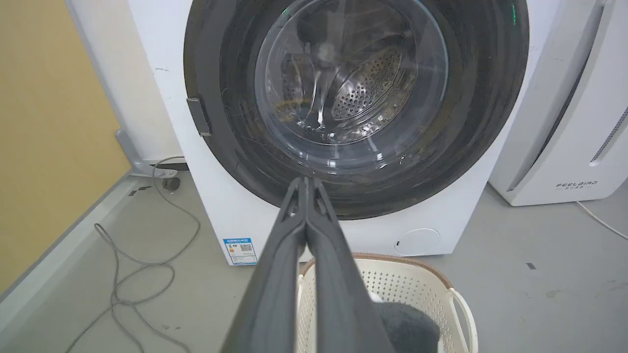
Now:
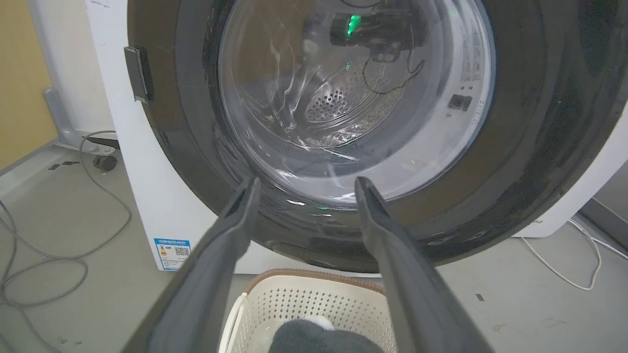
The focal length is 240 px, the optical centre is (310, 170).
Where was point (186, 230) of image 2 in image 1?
[248, 228]
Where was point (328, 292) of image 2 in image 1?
[374, 271]
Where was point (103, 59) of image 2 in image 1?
[170, 107]
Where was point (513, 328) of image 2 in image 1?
[569, 293]
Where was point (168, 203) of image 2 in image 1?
[231, 209]
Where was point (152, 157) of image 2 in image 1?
[215, 174]
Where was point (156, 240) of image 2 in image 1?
[224, 240]
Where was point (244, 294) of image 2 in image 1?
[301, 276]
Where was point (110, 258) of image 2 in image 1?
[190, 260]
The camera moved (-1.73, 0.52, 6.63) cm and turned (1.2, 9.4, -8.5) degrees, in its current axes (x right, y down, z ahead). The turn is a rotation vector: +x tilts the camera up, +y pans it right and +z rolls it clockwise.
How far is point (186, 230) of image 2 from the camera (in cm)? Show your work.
Same point in image 1: (248, 228)
Lens distortion: small
With the camera's turn undone = (248, 228) rotated by (-1.2, -9.4, 8.5) degrees = (194, 224)
Shift in x = 194 - 186 = 8 px, too small to triangulate
Depth ≈ 46.4 cm
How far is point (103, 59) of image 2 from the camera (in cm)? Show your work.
Same point in image 1: (170, 107)
Lens distortion: too large to triangulate
Depth ≈ 28.6 cm
